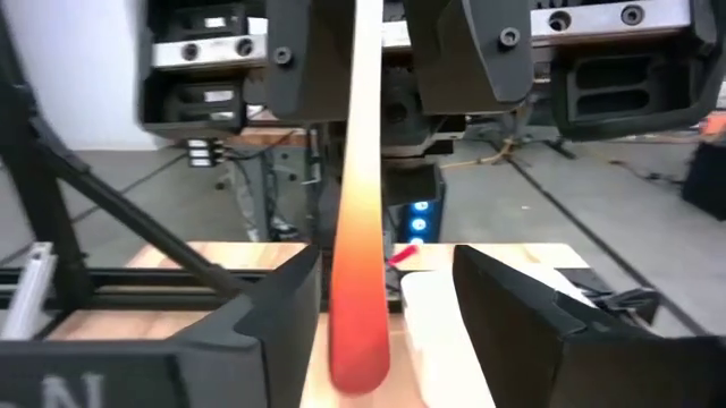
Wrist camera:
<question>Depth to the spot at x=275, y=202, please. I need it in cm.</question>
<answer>170.1 centimetres from the camera.</answer>
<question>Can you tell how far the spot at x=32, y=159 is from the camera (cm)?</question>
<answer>That's 41.1 centimetres.</answer>
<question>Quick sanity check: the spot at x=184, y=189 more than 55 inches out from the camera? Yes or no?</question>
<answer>Yes</answer>
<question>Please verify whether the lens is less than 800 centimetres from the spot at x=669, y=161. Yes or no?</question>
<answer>Yes</answer>
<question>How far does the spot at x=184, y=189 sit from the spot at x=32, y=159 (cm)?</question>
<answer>roughly 290.3 centimetres</answer>
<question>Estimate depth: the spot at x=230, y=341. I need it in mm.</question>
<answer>Around 56 millimetres.</answer>
